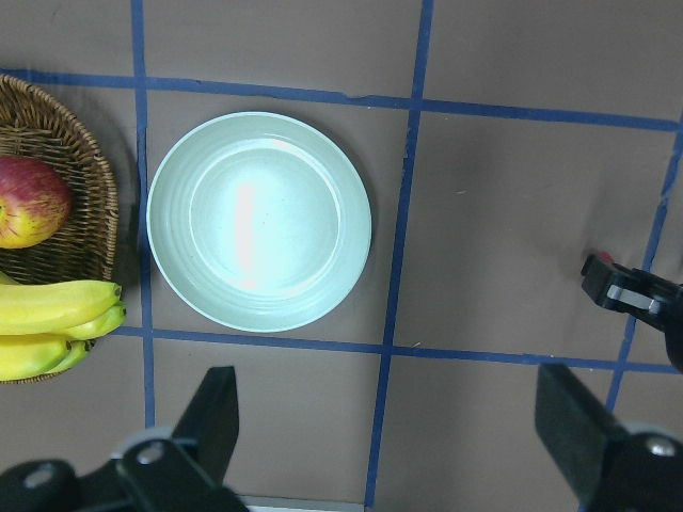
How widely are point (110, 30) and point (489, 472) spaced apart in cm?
56.6

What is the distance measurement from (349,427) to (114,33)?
431 mm

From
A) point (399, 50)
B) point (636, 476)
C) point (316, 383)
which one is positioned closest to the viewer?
point (636, 476)

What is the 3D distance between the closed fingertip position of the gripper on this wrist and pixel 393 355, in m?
0.350

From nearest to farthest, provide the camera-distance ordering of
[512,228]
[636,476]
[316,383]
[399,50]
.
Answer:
[636,476], [399,50], [512,228], [316,383]

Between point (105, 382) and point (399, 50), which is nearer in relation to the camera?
point (399, 50)

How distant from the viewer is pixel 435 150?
1.460 feet

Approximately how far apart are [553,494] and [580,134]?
389 mm

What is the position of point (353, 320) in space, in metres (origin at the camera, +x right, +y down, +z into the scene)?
(0.003, 0.065, 0.491)

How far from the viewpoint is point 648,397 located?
20.29 inches

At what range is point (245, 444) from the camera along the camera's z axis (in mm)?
532

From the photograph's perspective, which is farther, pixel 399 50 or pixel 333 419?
pixel 333 419

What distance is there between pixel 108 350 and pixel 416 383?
313 mm

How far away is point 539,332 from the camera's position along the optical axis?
49.5cm

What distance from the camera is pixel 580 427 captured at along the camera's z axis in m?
0.116

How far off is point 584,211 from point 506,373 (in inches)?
6.99

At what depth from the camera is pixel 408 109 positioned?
0.435 m

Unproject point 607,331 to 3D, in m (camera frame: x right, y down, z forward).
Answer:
(0.255, 0.076, 0.494)

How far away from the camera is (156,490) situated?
0.087 m

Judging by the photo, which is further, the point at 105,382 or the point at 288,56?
the point at 105,382

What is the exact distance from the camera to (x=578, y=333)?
1.624 feet

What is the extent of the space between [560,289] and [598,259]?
0.233ft

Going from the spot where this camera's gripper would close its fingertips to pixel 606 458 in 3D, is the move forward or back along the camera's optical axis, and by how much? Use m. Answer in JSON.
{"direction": "back", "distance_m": 0.053}

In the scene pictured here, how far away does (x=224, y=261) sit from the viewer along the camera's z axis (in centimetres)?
46.4

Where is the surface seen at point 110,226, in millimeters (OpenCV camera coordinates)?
(-206, -24, 429)

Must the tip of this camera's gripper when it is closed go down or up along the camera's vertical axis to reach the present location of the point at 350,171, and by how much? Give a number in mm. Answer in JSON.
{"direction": "up", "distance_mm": 110}

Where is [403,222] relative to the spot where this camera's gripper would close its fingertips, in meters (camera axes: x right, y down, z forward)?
(0.038, -0.068, 0.304)
